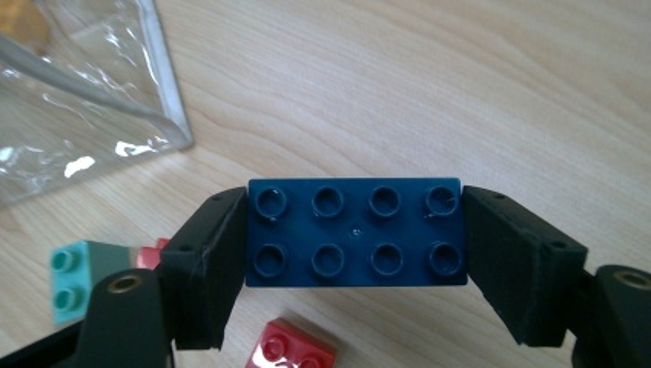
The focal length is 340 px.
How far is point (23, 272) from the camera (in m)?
0.172
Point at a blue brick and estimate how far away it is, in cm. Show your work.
Location: (344, 232)
Endpoints: (356, 178), (356, 285)
Apparent size = 285 − 178 = 107 px
True size ≈ 3.0 cm
Distance from the camera = focal length × true size / apparent size = 340 × 3.0 / 107 = 9.5 cm
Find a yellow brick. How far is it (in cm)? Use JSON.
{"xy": [23, 23], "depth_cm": 19.9}
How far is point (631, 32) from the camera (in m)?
0.183
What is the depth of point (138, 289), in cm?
6.1
